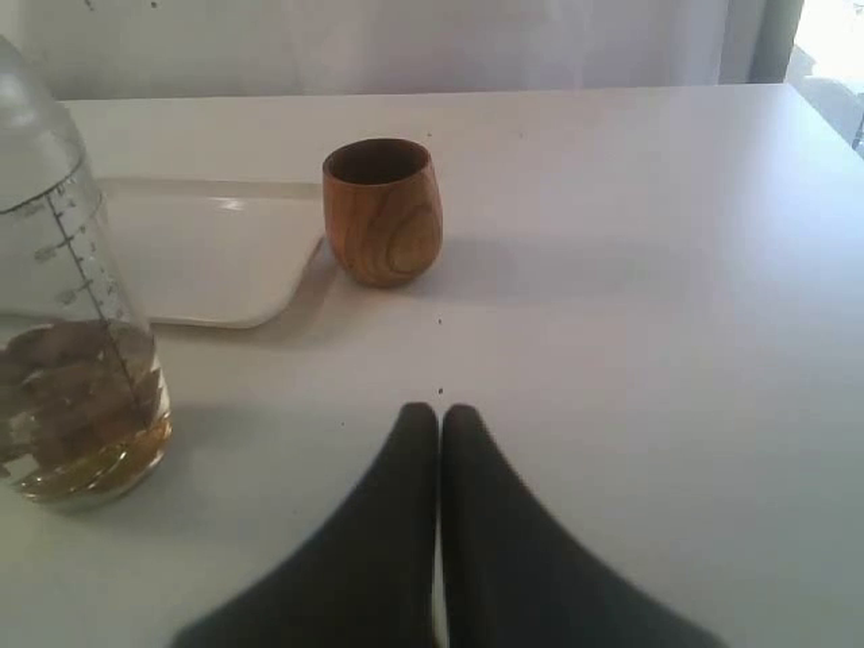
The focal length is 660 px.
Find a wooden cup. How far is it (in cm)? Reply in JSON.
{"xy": [384, 211], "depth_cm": 38.9}
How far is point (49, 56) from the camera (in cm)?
78.1
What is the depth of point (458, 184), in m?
0.554
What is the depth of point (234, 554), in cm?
27.9
